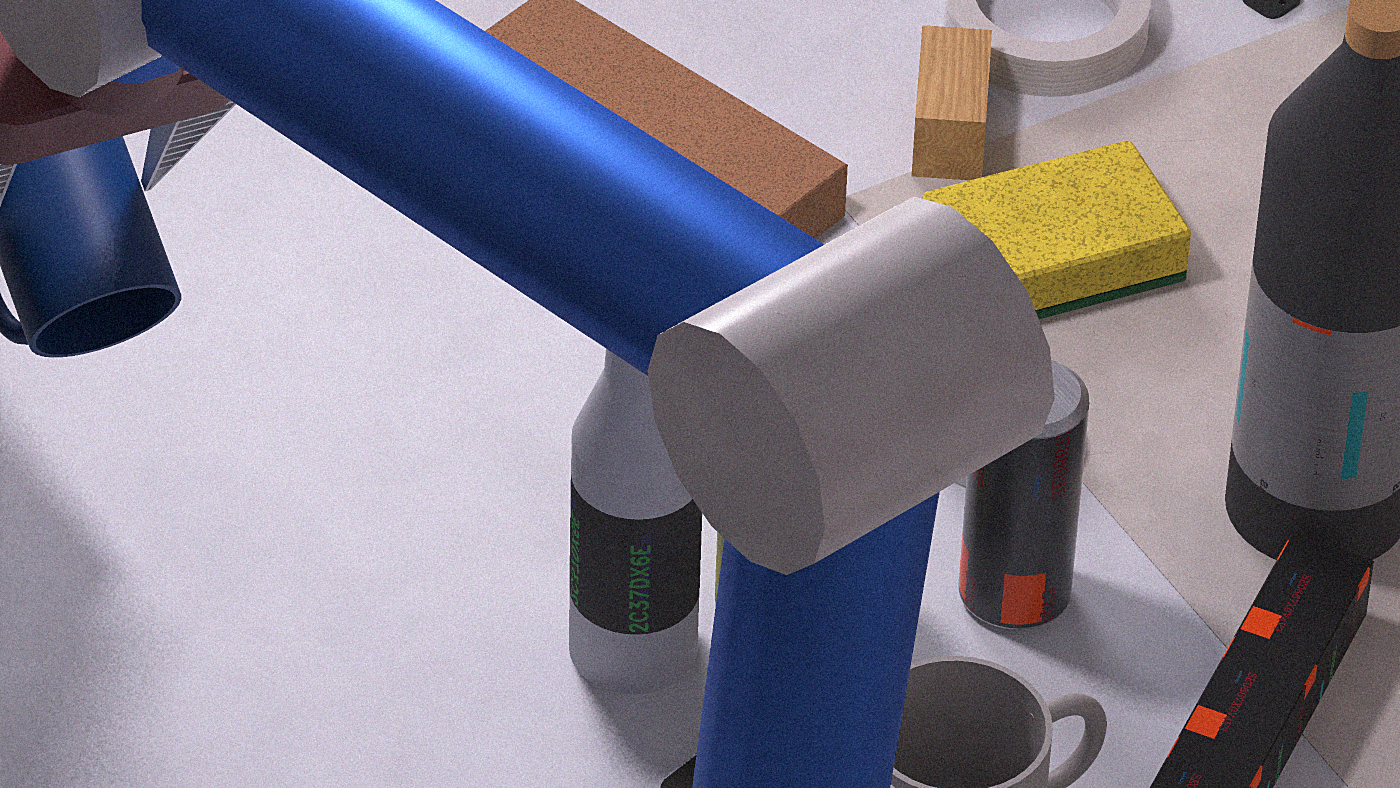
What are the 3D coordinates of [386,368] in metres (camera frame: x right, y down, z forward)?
(-0.152, -0.012, 3.031)

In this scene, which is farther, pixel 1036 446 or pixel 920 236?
pixel 1036 446

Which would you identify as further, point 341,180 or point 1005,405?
point 341,180

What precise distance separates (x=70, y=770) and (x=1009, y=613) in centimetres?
44.1

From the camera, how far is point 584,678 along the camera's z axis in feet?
9.473

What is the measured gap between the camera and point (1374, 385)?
2865mm

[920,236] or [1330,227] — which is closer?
[920,236]

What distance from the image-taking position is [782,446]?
7.508 ft

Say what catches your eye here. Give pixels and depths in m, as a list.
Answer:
- mug [987,729]: 2.810 m
- sponge [1079,226]: 3.065 m

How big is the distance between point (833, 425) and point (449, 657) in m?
0.646

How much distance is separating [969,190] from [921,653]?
28.6cm

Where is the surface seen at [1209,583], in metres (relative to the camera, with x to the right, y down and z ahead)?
(0.240, 0.089, 2.939)

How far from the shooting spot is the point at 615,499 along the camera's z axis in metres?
2.794

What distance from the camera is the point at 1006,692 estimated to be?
278.7 cm

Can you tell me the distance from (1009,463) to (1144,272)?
0.864 ft

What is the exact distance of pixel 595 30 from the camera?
3159 millimetres

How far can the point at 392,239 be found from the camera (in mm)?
3097

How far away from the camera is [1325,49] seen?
10.549ft
